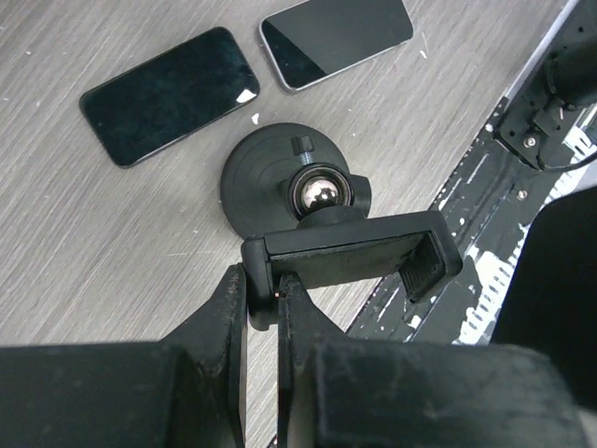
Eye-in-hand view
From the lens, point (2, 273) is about 12 in away.
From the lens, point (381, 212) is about 16 in away.
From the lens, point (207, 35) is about 14 in away.
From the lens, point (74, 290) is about 13 in away.
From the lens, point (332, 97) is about 15 in away.
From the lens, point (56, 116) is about 13 in away.
